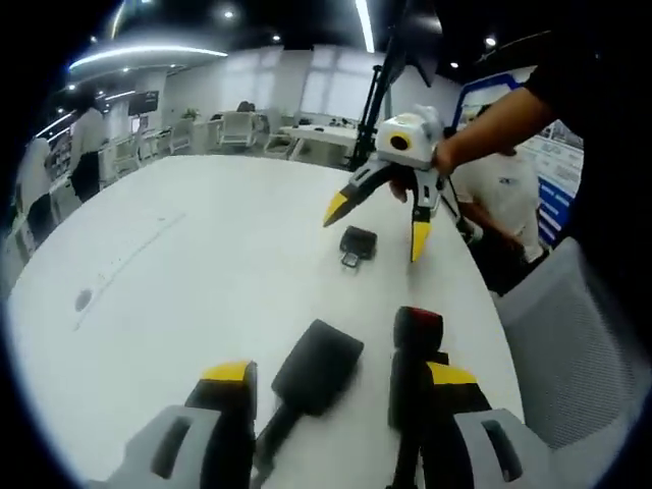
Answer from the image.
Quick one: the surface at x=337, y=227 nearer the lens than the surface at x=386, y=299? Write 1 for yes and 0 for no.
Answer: 0
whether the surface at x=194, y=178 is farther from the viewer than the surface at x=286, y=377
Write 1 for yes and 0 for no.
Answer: 1
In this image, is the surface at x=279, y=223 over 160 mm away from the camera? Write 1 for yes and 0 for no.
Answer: 1
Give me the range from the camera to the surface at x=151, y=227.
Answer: Roughly 288 mm.
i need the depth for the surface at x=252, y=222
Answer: Close to 350 mm.
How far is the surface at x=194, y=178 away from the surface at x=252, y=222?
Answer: Just about 337 mm.
